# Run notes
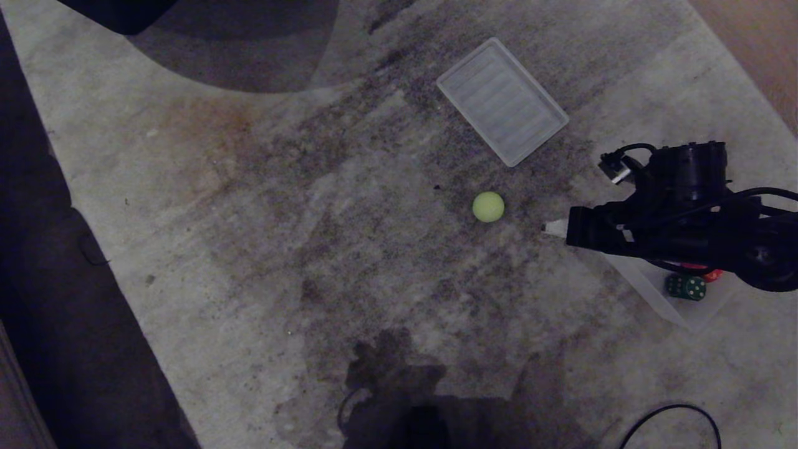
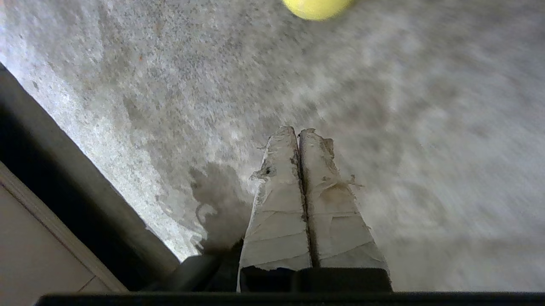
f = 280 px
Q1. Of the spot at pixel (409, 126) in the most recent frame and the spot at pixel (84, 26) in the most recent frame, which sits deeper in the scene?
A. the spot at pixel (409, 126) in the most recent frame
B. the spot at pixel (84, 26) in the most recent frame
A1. B. the spot at pixel (84, 26) in the most recent frame

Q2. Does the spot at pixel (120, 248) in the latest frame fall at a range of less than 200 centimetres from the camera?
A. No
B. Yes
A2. B. Yes

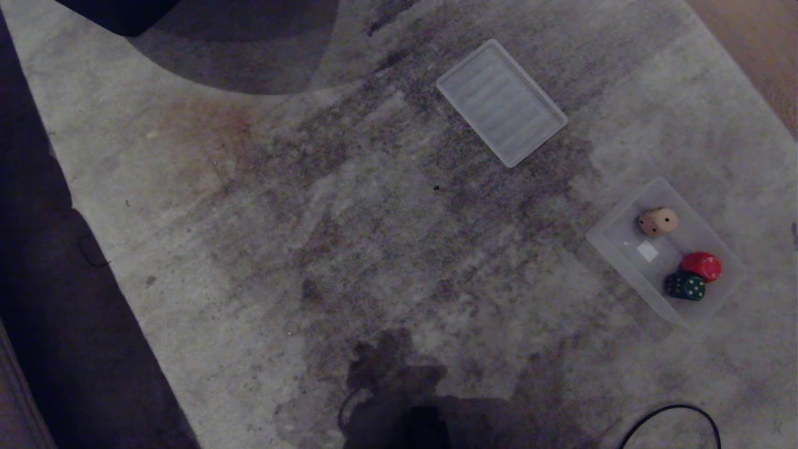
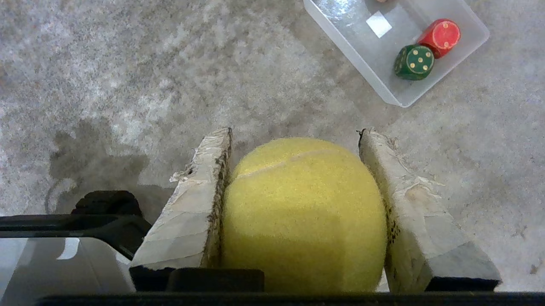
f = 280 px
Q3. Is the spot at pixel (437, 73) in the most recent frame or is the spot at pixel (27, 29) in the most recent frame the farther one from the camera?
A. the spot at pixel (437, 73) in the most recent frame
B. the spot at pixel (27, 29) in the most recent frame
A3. B. the spot at pixel (27, 29) in the most recent frame

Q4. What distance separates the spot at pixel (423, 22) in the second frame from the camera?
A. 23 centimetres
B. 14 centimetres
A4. A. 23 centimetres

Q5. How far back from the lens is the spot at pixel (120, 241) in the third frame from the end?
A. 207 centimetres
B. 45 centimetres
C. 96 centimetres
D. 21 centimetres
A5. C. 96 centimetres

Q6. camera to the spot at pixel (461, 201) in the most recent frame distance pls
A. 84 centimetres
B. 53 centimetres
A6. B. 53 centimetres

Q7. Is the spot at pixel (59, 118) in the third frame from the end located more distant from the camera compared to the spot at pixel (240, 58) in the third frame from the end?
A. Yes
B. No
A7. A. Yes

